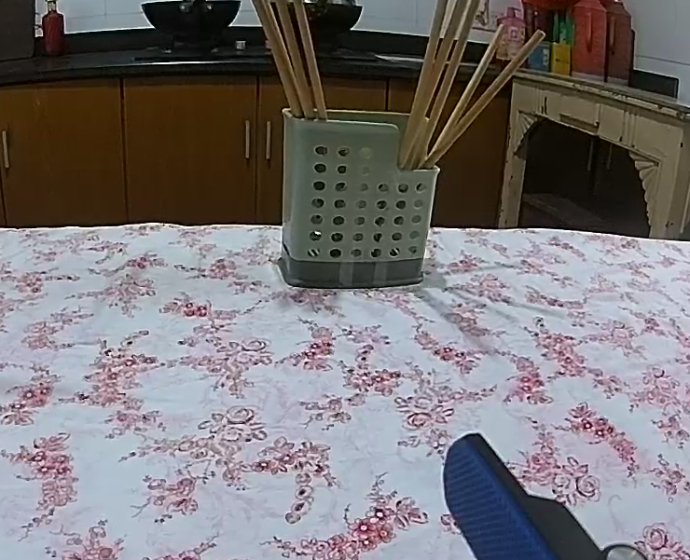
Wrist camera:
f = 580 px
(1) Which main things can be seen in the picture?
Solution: Utensil holder, chopsticks, floral cloth, cabinets, woks, bottles
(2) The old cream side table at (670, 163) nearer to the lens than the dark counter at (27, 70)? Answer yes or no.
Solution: Yes.
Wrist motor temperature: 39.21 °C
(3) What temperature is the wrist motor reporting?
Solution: The wrist motor is reporting 39.21 °C.
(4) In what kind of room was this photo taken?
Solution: A kitchen
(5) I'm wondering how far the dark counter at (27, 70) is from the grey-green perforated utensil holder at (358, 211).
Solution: Approximately 137.3 cm.
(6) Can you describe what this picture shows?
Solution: A plastic holder with holes in its sides holds wooden chopsticks on a floral cloth, with brown cabinets and a dark counter behind it and a blue gripper finger in the foreground.
